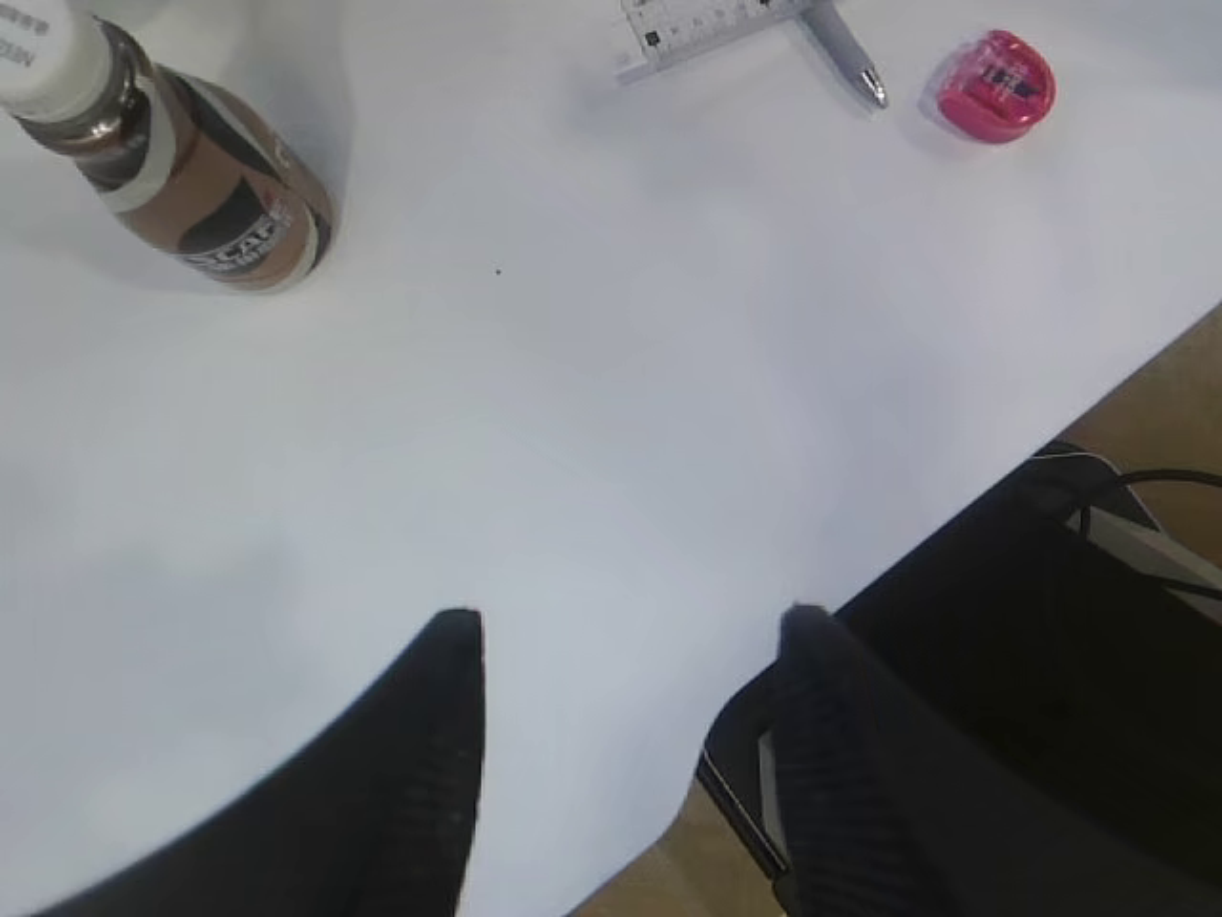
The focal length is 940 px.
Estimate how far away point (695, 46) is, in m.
0.396
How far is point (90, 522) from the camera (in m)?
0.382
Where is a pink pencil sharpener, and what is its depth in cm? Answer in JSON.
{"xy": [990, 86], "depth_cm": 37.6}
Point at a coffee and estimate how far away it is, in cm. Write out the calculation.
Position in the image: (193, 172)
Opposite edges: (112, 212), (192, 77)
Size in the image = √((192 − 112)² + (212 − 77)²) = 157 px
Real size ≈ 4.8 cm
Depth = focal length × real size ÷ size in the image = 940 × 4.8 ÷ 157 = 28.7 cm
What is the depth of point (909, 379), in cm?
38.5
